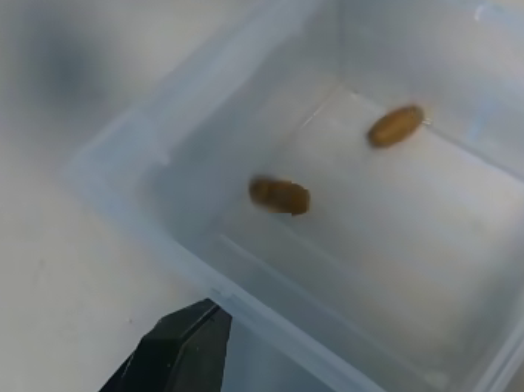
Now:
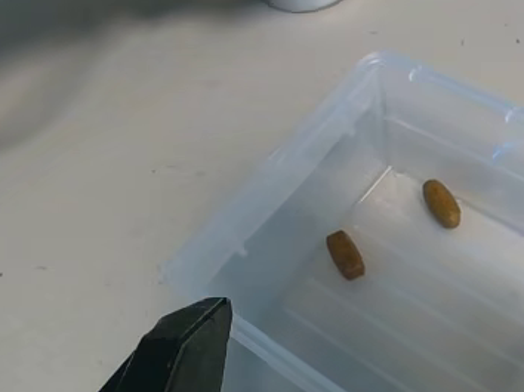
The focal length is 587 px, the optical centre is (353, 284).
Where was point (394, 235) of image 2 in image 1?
[345, 161]
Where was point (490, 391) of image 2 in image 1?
[448, 332]
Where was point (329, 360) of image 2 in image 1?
[269, 299]
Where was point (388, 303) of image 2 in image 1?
[337, 236]
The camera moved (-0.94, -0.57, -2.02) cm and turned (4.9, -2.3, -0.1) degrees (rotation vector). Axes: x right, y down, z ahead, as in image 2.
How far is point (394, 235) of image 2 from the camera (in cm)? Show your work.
In image 1: (345, 161)
Lens distortion: small
With the camera's turn undone = (345, 161) rotated by (-4.9, 2.3, 0.1) degrees = (369, 213)
Disparity in x = 369 - 394 = -25 px
Pixels from centre = 369 - 353 = 16 px
Depth = (focal length * move right - pixels from centre * move ahead) / disparity = (587 * (-0.94) - 16 * (-2.02)) / (-25) = (-551.78 - (-32.32)) / (-25) = -519.46 / (-25) = 20.8 cm
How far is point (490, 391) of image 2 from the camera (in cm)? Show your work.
In image 1: (448, 332)
Lens distortion: small
With the camera's turn undone = (448, 332) rotated by (-4.9, 2.3, 0.1) degrees = (473, 384)
Disparity in x = 473 - 490 = -17 px
Pixels from centre = 473 - 353 = 120 px
Depth = (focal length * move right - pixels from centre * move ahead) / disparity = (587 * (-0.94) - 120 * (-2.02)) / (-17) = (-551.78 - (-242.4)) / (-17) = -309.38 / (-17) = 18.2 cm
